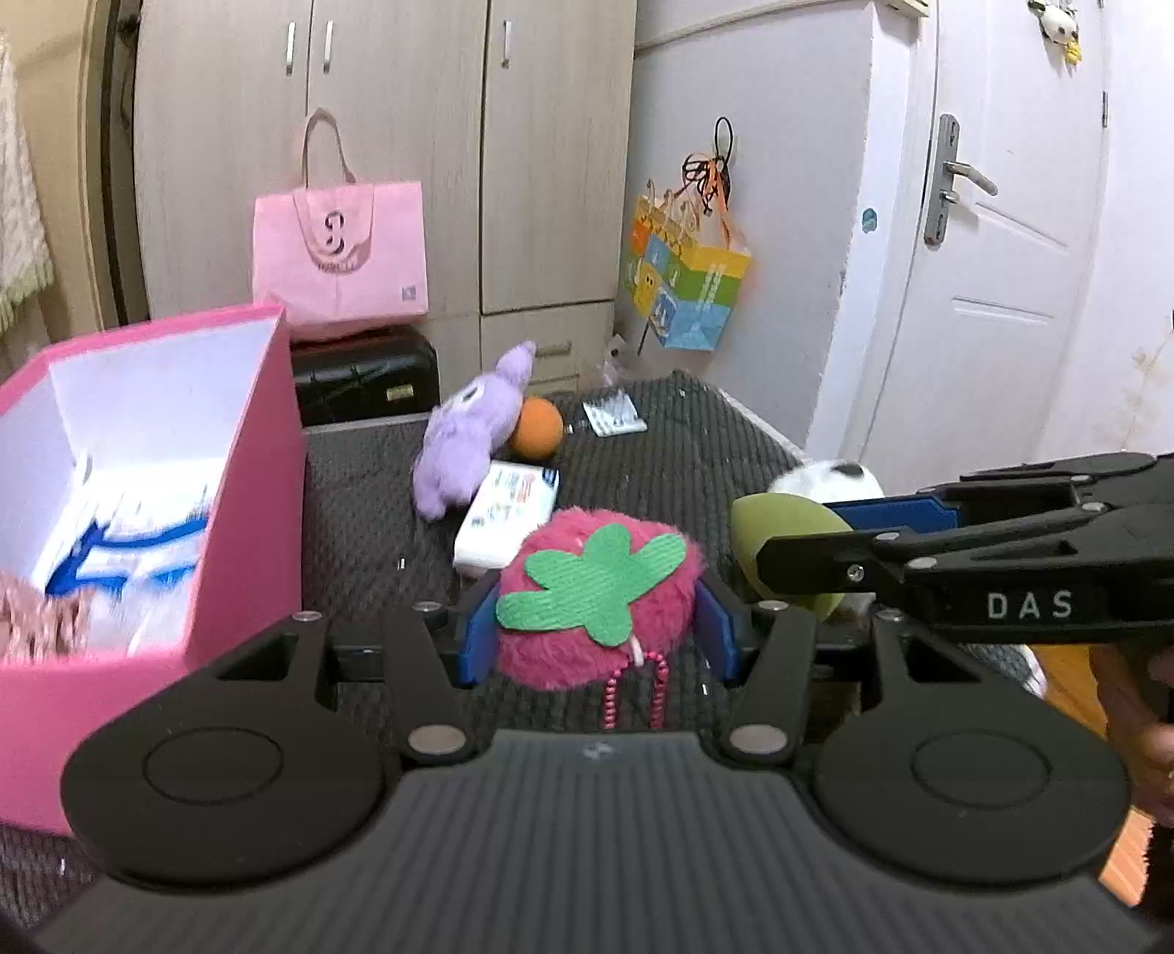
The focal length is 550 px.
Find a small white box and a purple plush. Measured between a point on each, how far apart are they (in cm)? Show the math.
Small white box: at (515, 498), depth ≈ 29.8 cm
Purple plush: at (475, 422), depth ≈ 31.7 cm
Gap in the image plane ≈ 5.1 cm
Depth gap = 31.7 − 29.8 = 1.9 cm
Total distance = √(gap in the image plane² + depth gap²) = √(5.1² + 1.9²) = 5.4 cm
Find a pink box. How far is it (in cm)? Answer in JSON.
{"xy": [197, 385], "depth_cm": 30.0}
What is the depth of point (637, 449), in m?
0.389
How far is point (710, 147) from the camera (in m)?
0.897
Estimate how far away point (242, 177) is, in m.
0.753
